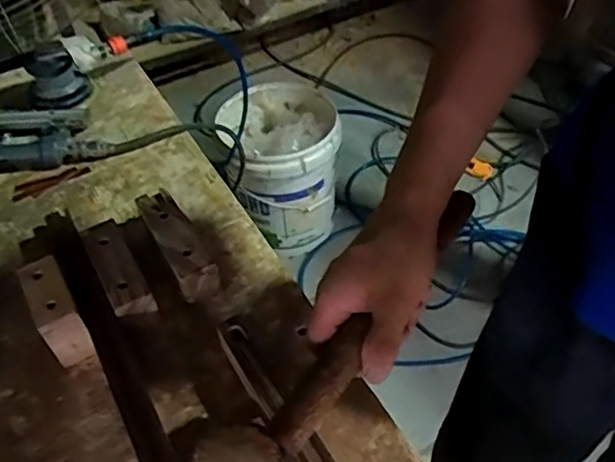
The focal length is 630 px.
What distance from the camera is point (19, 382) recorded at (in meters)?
0.663

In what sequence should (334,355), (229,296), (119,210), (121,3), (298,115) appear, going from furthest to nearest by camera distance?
(121,3)
(298,115)
(119,210)
(229,296)
(334,355)

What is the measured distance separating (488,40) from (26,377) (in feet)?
1.842

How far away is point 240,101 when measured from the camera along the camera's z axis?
5.021 ft

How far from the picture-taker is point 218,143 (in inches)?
56.00

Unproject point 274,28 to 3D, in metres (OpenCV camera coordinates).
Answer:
(-0.117, -0.714, 2.222)

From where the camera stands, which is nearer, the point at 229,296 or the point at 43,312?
the point at 43,312

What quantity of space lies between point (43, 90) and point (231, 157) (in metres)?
0.547

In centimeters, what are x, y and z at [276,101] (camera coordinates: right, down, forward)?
(-8.0, -32.8, 160.4)

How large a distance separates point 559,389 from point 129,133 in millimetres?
659

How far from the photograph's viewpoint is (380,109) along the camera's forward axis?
2113 mm

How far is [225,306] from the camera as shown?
2.296ft

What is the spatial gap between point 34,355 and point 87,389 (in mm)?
80

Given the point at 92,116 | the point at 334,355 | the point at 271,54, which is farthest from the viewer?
the point at 271,54

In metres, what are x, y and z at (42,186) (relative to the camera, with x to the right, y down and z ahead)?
(-0.362, -0.061, 0.863)

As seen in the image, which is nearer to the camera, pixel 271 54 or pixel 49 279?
pixel 49 279

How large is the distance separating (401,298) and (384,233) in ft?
0.158

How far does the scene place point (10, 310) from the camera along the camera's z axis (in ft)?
2.393

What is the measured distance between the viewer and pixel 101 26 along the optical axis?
6.131ft

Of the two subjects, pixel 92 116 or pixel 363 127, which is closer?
pixel 92 116

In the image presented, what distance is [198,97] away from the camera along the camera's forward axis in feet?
6.923

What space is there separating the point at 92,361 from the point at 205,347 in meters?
0.120

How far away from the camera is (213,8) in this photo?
2.111m
